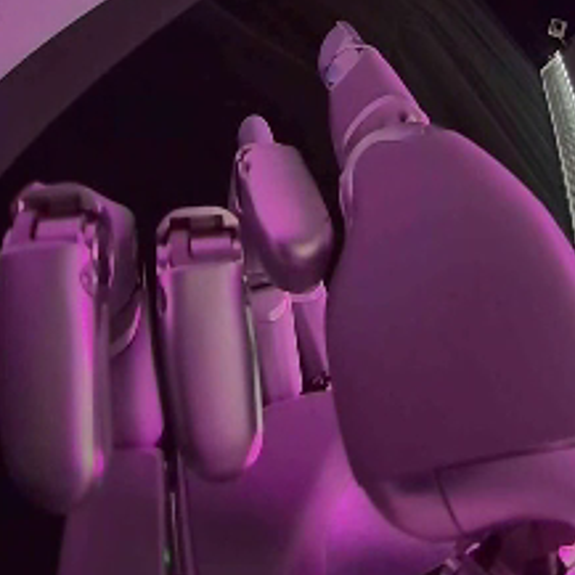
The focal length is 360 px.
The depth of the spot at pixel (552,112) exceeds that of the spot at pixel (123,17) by one thousand six hundred fourteen millimetres.
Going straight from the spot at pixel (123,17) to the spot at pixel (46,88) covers ninety-four millimetres.
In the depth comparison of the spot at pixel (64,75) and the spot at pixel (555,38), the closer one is the spot at pixel (64,75).
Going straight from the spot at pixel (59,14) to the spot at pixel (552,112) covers two thousand seven hundred forty-two millimetres.
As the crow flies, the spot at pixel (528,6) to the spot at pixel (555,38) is three hundred twenty-five millimetres.
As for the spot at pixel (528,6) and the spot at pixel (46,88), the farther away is the spot at pixel (528,6).
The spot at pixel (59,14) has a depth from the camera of one hundred ninety-five millimetres.
